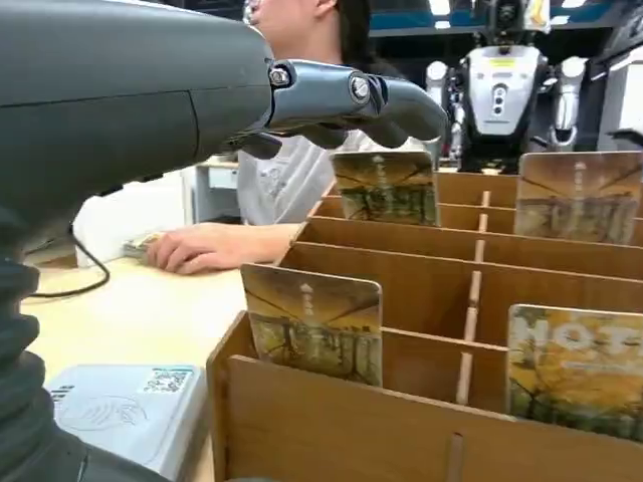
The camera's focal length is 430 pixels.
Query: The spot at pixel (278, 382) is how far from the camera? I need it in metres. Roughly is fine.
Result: about 0.18 m
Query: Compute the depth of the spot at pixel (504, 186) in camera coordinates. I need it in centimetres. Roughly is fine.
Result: about 28 cm
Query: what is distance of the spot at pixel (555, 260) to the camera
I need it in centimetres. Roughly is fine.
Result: about 22 cm
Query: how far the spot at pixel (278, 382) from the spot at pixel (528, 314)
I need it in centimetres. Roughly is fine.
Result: about 10 cm
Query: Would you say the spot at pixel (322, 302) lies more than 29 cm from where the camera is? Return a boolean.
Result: false
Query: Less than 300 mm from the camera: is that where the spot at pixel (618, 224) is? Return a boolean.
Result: true
